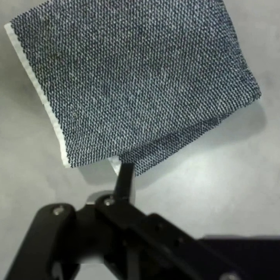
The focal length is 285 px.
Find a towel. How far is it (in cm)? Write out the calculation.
Position in the image: (145, 78)
Endpoints: (45, 109), (233, 27)
Size in pixels = sqrt((233 - 45)^2 + (109 - 27)^2) = 205 px
Real size: about 21.3 cm
Distance from the camera = focal length * real size / size in pixels = 285 * 21.3 / 205 = 29.6 cm
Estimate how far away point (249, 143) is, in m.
0.353
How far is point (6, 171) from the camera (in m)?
0.344
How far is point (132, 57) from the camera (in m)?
0.291
